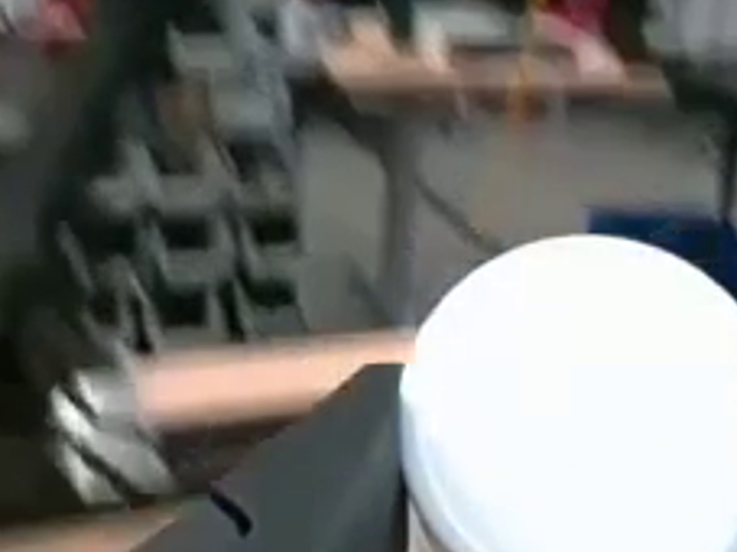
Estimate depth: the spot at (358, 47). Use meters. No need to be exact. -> About 2.5 meters.
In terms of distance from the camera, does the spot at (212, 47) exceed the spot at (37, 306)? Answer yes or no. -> Yes.
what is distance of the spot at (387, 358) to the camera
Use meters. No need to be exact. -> About 0.8 meters.
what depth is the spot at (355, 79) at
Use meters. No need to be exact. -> About 2.3 meters.
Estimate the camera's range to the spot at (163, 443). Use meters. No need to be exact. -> About 0.7 meters.
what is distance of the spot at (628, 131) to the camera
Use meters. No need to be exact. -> About 4.9 meters.
